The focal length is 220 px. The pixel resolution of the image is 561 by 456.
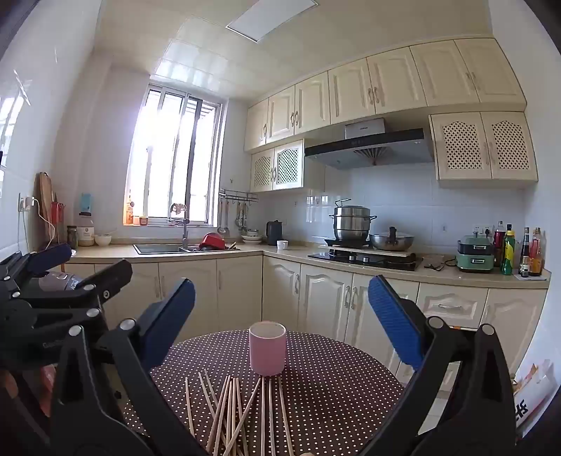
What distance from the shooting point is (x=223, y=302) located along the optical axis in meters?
1.369

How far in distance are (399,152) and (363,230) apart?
52.9 centimetres

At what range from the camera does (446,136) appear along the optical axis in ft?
2.994

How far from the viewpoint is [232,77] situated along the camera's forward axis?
4.915 ft

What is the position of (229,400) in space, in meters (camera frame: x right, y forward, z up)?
(-0.090, 0.264, -0.310)

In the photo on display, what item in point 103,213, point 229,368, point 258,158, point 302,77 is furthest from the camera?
point 258,158

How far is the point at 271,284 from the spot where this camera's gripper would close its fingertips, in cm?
146.8

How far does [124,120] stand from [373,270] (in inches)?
76.66

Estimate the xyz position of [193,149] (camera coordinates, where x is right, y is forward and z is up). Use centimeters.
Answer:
(-79.8, 178.0, 62.5)

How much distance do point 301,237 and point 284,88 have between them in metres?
1.375

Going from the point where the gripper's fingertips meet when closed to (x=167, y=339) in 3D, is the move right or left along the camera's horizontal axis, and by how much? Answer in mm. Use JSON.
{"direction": "left", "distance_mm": 53}

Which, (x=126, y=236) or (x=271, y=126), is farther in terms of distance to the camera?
(x=271, y=126)

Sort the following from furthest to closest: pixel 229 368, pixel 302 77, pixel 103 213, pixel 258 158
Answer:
pixel 258 158
pixel 302 77
pixel 103 213
pixel 229 368

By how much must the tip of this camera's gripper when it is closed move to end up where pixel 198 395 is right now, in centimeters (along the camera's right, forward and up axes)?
(-15.1, 14.0, -27.8)

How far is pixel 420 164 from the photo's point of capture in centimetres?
127.9

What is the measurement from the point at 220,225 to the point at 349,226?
1204mm

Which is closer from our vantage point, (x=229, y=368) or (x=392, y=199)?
(x=229, y=368)

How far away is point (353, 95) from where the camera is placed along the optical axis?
4.083 feet

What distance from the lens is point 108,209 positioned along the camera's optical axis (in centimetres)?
117.6

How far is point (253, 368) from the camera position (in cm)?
36.4

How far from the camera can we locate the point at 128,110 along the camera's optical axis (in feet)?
3.965

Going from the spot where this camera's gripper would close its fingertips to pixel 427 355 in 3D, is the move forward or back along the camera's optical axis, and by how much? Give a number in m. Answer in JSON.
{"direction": "back", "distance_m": 0.078}

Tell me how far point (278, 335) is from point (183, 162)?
70.18 inches

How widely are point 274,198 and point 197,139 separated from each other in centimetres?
98.9

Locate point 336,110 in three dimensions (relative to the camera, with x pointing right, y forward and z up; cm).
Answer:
(37.3, 134.3, 74.7)

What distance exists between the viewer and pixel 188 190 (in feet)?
5.860

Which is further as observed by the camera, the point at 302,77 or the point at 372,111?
the point at 302,77
